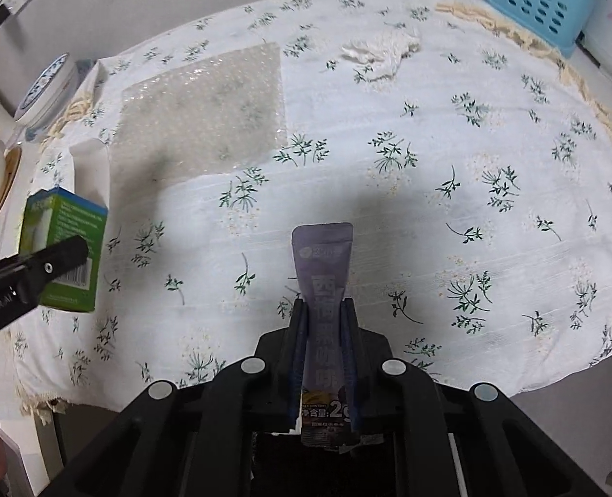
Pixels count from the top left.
Point to a purple sachet.
323,289
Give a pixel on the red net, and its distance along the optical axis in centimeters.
I don't see the red net anywhere in the frame.
Say whether the crumpled tissue is located less than 44 centimetres from the camera that shot this. Reply YES or NO.
YES
